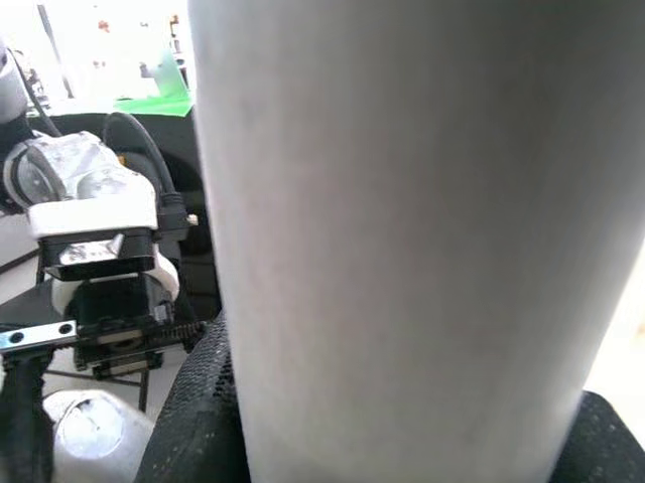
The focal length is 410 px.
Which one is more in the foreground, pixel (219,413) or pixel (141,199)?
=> pixel (219,413)
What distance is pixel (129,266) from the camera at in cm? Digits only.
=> 18.3
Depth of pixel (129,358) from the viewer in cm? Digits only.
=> 20.9
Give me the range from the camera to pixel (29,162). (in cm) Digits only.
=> 25.7
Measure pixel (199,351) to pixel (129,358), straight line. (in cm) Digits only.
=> 16.1
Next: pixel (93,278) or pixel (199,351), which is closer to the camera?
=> pixel (199,351)
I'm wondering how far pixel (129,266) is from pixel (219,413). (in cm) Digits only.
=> 14.2
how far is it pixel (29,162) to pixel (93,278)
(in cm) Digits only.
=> 12.8
